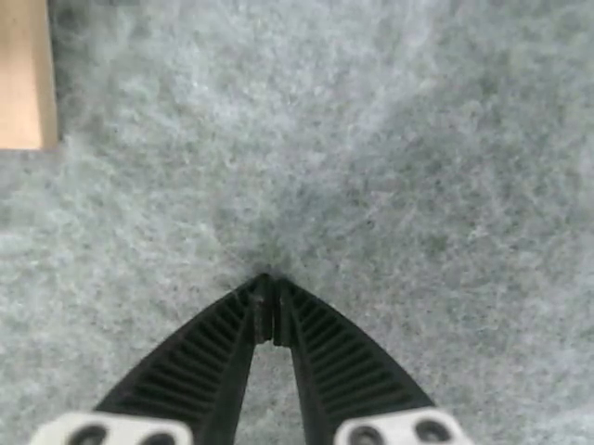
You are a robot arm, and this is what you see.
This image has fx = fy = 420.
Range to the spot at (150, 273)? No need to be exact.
12 centimeters
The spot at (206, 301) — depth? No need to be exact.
12 centimeters
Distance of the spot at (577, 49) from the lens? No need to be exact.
10 centimeters
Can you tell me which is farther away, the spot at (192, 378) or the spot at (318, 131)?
The spot at (318, 131)
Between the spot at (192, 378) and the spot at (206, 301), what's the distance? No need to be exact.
3 centimeters
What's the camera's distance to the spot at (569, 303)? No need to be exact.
12 centimeters
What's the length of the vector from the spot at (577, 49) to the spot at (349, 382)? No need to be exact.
10 centimeters
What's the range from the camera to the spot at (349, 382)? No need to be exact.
9 centimeters
